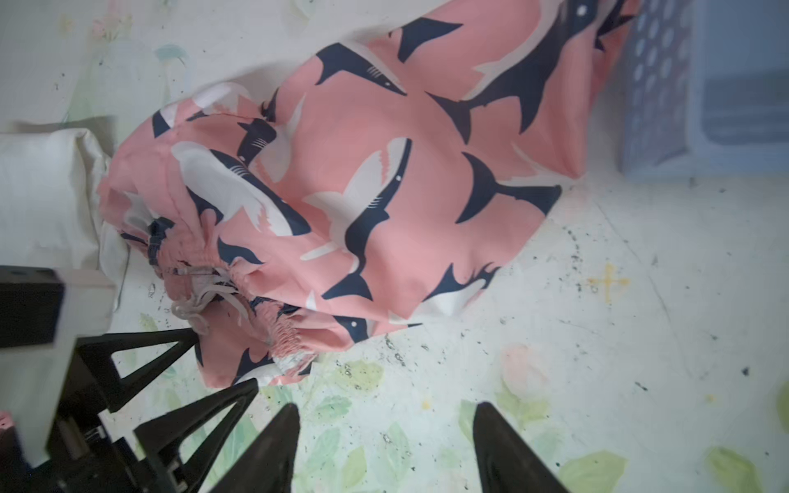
Q1. Quick one, camera's view: which side of the yellow cross is farther from the gripper, left or right?
A1. right

Q2. If the image is split into two equal columns numbered 0 and 1 from the right, which holds the yellow cross, column 1 or column 0?
A2. column 0

